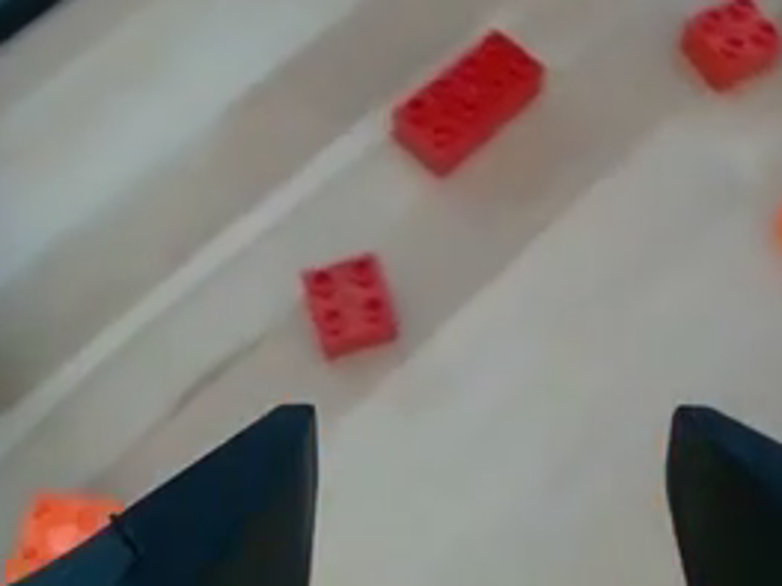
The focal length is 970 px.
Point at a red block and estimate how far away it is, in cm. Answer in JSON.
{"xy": [477, 96], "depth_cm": 41.3}
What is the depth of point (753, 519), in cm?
8.3
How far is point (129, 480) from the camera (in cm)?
36.6
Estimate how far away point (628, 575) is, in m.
0.35
